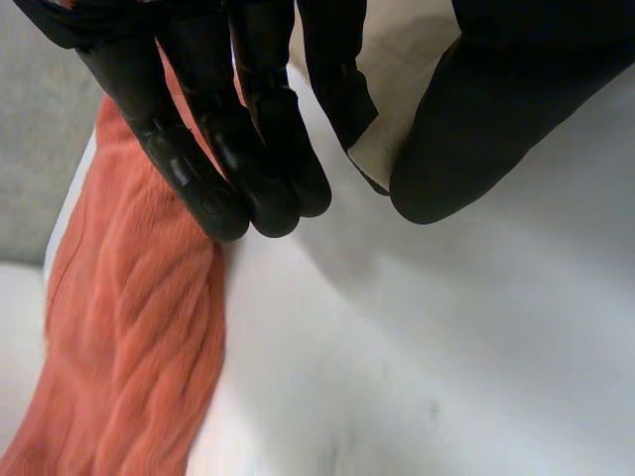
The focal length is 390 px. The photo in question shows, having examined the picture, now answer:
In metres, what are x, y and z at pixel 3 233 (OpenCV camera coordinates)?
(-0.448, -0.011, 0.549)

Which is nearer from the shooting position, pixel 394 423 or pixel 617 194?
pixel 617 194

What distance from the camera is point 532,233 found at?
129 millimetres

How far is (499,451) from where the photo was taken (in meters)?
0.123

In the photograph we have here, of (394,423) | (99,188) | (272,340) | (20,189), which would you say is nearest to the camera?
(394,423)

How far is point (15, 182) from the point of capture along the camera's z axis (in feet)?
1.750

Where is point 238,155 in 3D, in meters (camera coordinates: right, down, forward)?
(-0.024, -0.026, 0.116)

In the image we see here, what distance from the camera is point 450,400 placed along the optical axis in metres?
0.136

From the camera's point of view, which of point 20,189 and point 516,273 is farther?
point 20,189

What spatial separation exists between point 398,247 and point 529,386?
6.8cm

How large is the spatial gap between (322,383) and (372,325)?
3.7cm

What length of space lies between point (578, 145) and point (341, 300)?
0.107 m

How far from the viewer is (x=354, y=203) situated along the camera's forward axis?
0.185 m

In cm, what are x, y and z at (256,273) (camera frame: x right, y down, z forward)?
(-3.5, 1.8, 22.1)

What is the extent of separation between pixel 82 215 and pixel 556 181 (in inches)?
15.52

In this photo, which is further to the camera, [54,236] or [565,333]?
[54,236]

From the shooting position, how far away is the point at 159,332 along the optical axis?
21.2 cm

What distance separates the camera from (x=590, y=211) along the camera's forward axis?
11.9 centimetres

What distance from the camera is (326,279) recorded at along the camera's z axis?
0.609ft

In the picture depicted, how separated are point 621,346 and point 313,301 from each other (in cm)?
11.9

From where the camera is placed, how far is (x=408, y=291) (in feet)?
0.510

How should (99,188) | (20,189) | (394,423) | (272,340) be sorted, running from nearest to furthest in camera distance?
(394,423) → (272,340) → (99,188) → (20,189)

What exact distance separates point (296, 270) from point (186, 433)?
119 millimetres
